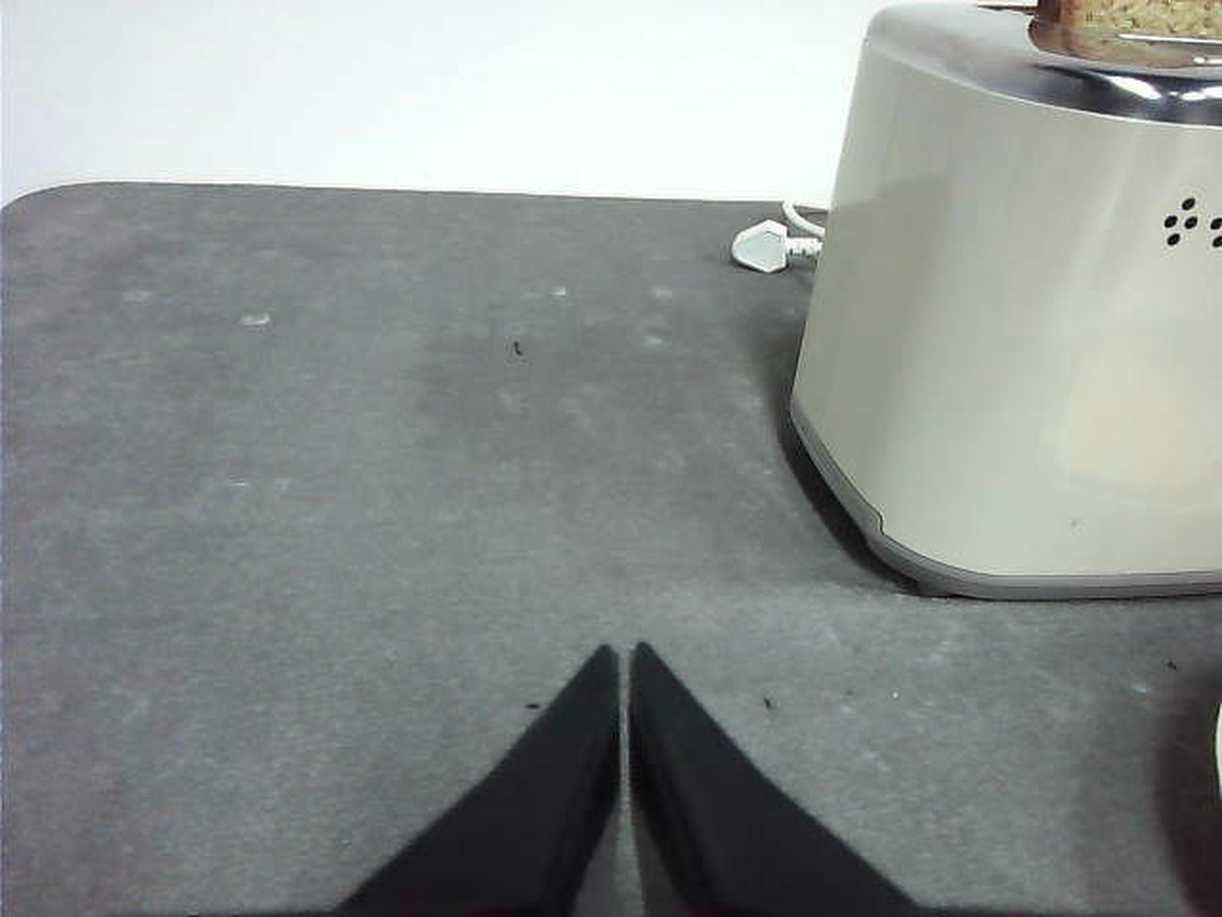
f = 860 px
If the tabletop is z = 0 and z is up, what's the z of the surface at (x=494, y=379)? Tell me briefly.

Measured up from the tabletop, the surface at (x=494, y=379) is at 0 millimeters.

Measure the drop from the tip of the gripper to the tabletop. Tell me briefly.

The tool tip's height over the tabletop is 121 millimeters.

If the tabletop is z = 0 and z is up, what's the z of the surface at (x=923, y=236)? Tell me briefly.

Measured up from the tabletop, the surface at (x=923, y=236) is at 129 millimeters.

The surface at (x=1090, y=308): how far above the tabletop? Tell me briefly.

Relative to the tabletop, the height of the surface at (x=1090, y=308) is 123 millimeters.

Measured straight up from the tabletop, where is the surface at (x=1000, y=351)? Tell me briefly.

The surface at (x=1000, y=351) is 105 millimeters above the tabletop.

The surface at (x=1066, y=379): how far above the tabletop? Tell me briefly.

The surface at (x=1066, y=379) is 100 millimeters above the tabletop.

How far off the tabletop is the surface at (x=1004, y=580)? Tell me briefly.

Measured up from the tabletop, the surface at (x=1004, y=580) is at 21 millimeters.

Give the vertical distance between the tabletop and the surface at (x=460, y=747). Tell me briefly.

Measured up from the tabletop, the surface at (x=460, y=747) is at 0 millimeters.

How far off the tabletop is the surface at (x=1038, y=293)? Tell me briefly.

Relative to the tabletop, the height of the surface at (x=1038, y=293) is 124 millimeters.

